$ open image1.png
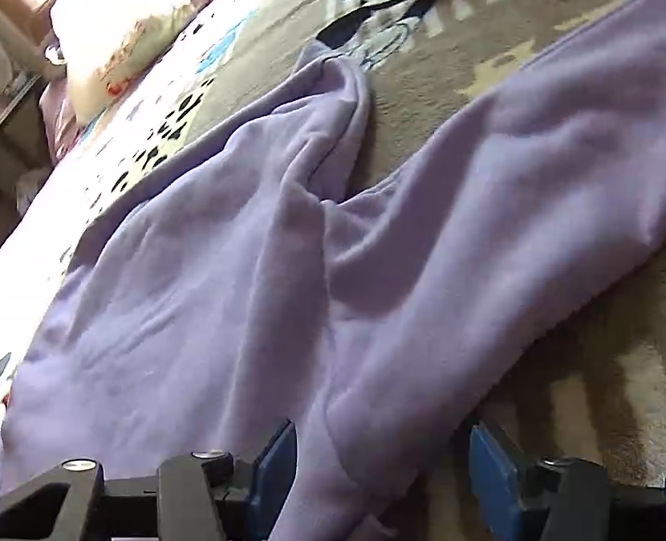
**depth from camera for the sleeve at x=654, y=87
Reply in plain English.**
The distance from the camera to the sleeve at x=654, y=87 comes out to 7.5 inches.

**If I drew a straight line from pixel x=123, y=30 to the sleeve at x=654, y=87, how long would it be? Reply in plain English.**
The sleeve at x=654, y=87 lies at a distance from pixel x=123, y=30 of about 50.6 inches.

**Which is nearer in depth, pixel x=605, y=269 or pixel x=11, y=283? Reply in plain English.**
In the comparison between pixel x=605, y=269 and pixel x=11, y=283, the closer to the camera is pixel x=605, y=269.

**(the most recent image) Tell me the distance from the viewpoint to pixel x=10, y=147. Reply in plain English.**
The picture puts pixel x=10, y=147 at a depth of 88.2 inches.

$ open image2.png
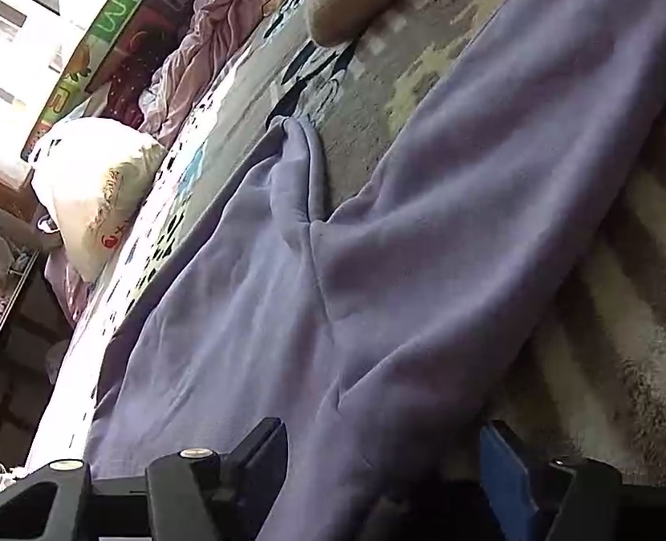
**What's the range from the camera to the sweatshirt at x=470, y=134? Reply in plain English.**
The range from the camera to the sweatshirt at x=470, y=134 is 8.2 inches.

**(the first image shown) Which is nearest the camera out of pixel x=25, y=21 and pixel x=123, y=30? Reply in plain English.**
Of pixel x=25, y=21 and pixel x=123, y=30, nearest the camera position is pixel x=123, y=30.

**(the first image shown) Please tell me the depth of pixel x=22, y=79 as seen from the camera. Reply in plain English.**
The z-distance from the camera to pixel x=22, y=79 is 77.3 inches.

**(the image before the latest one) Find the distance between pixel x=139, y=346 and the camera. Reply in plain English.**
The depth of pixel x=139, y=346 is 14.3 inches.

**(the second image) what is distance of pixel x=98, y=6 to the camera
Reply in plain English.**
From the look of it, pixel x=98, y=6 is 71.1 inches from the camera.

